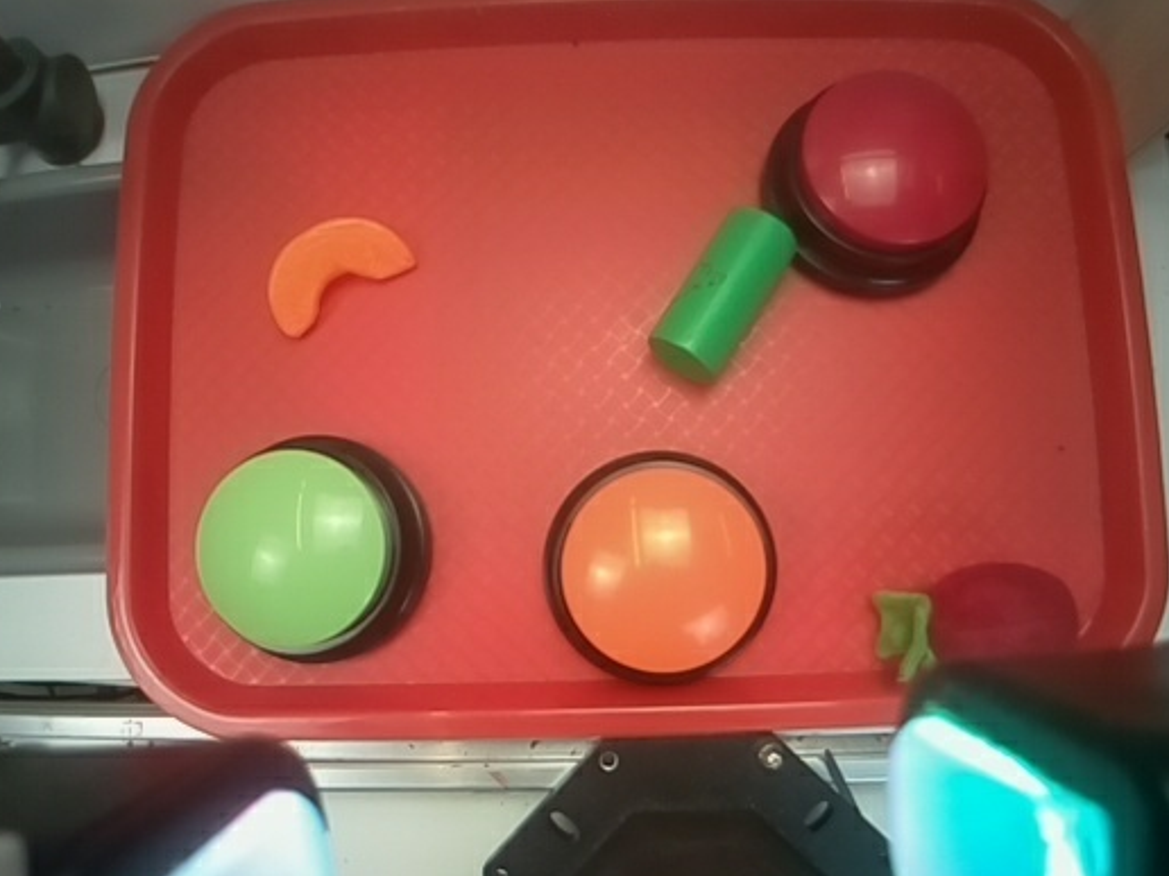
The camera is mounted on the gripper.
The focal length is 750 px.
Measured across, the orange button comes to 0.080 m.
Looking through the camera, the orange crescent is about 0.298 m away.
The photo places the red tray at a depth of 0.295 m.
